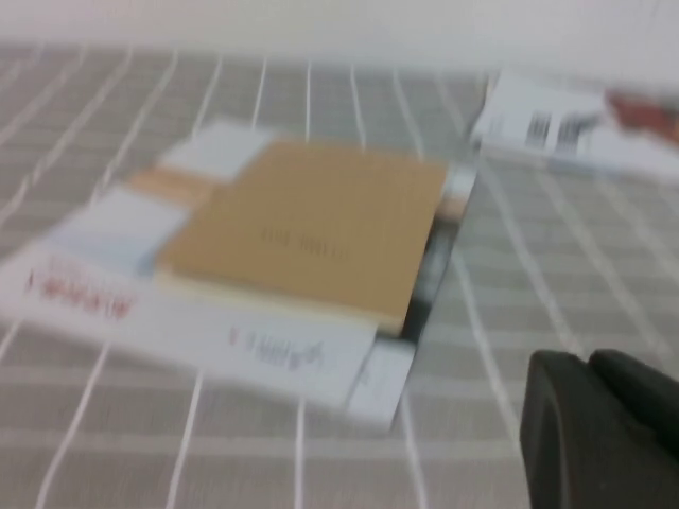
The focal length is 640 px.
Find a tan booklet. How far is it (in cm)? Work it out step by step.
Pixel: (309, 227)
Edges: (213, 193), (425, 248)
Size in the image = sqrt((425 - 213)**2 + (248 - 193)**2) = 219 px
Actual size ~ 14.4 cm
Depth = focal length * actual size / size in the image = 640 * 14.4 / 219 = 42.1 cm
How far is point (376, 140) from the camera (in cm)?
55.7
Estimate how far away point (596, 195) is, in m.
0.493
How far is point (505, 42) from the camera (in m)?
0.728
